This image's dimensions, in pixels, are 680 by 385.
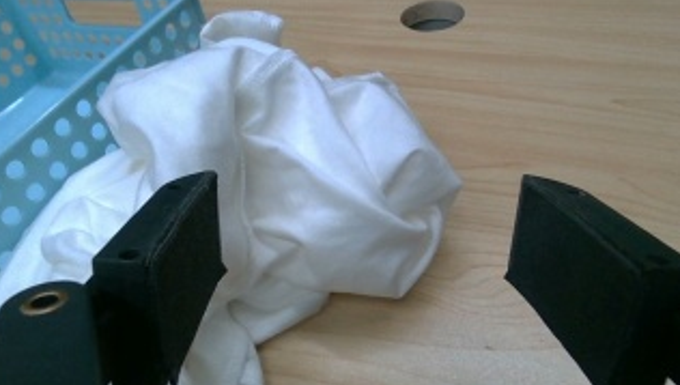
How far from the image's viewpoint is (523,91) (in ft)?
0.96

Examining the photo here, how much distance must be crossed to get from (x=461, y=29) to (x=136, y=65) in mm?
233

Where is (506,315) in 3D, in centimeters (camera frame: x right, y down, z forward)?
(7.0, 5.2, 20.2)

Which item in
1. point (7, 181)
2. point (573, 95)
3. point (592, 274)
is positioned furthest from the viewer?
point (573, 95)

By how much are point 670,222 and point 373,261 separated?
0.14 metres

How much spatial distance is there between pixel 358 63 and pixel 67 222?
0.23 meters

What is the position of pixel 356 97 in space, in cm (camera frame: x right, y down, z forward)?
(0.7, -4.1, 20.0)

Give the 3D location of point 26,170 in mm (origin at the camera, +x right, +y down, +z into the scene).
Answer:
(-146, -10, 212)

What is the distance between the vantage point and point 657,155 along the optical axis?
0.24m

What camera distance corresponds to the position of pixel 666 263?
6.8 cm

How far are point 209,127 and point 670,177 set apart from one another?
0.726ft

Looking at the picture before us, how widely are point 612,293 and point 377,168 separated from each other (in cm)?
11.2

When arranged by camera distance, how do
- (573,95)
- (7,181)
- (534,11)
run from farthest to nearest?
(534,11) → (573,95) → (7,181)

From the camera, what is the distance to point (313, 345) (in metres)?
0.20

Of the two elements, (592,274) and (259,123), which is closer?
(592,274)

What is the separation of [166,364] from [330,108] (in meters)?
0.13

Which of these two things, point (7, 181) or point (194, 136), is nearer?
point (194, 136)

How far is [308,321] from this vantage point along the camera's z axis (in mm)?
213

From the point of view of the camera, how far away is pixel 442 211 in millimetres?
199

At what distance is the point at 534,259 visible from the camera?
0.09m

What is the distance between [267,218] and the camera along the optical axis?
0.19m

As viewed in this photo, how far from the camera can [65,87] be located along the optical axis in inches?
15.33

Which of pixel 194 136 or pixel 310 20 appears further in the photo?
pixel 310 20
